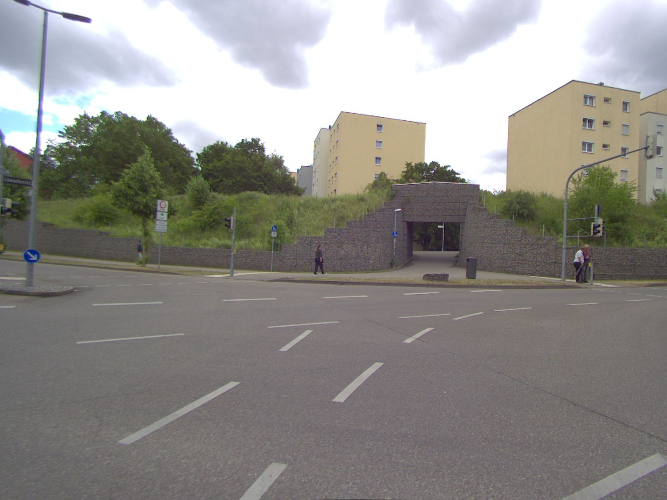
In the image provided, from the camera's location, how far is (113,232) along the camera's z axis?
119ft

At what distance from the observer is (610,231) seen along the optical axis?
85.8ft

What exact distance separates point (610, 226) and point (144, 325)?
28707mm

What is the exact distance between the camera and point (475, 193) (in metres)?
31.2

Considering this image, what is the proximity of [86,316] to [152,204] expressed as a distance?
15.7 m

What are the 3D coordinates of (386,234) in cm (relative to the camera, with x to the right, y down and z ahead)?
(382, -108, 2897)

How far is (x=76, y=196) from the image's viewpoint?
4685 cm

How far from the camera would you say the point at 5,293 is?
1116cm

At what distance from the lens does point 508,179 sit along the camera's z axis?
183 feet

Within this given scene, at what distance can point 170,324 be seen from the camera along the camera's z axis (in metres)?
7.78

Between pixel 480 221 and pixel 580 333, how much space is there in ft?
68.4

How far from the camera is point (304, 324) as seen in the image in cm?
782

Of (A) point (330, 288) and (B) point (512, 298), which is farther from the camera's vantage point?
(A) point (330, 288)

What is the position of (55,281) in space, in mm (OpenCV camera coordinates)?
(-9758, 1076, 15125)

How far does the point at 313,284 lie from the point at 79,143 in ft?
181

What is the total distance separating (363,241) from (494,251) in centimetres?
840

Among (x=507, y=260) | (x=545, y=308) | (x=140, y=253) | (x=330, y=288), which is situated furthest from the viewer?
(x=140, y=253)

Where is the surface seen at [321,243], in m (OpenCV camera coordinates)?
(-0.72, -0.40, 26.71)

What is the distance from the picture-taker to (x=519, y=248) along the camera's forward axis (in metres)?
24.2

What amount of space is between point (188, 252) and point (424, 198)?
1843cm

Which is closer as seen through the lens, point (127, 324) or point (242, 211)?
point (127, 324)

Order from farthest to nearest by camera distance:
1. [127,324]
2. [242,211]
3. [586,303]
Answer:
[242,211] > [586,303] > [127,324]
